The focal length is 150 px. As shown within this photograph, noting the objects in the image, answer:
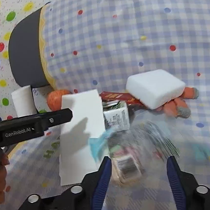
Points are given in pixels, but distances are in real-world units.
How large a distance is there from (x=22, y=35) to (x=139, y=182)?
56.7 cm

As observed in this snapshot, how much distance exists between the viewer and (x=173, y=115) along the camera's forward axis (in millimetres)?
245

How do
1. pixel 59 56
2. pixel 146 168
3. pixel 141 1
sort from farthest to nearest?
1. pixel 59 56
2. pixel 141 1
3. pixel 146 168

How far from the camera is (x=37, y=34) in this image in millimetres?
423

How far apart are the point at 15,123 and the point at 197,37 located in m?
0.381

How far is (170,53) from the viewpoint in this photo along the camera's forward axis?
0.327 metres

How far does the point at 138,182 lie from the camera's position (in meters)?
0.162

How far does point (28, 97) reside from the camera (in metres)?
0.466

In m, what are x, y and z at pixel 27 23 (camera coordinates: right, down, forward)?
(-0.291, -0.291, 0.430)

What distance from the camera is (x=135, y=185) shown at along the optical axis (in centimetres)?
16.0

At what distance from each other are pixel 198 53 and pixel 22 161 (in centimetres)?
47.5

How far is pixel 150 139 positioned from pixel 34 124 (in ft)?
0.558

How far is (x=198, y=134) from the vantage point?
0.210 metres

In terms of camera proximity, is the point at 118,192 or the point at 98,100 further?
the point at 98,100

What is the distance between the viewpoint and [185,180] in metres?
0.071

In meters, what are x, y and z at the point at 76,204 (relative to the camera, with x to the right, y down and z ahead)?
(-0.017, 0.050, 0.065)

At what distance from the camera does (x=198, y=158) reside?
0.169 metres

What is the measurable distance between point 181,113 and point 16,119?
9.93 inches

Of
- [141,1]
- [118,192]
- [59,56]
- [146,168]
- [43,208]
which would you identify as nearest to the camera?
[43,208]

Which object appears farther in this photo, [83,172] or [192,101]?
[192,101]

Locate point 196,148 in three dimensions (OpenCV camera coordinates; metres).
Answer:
(0.133, 0.063, 0.185)

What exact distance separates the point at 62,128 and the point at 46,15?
1.259 ft
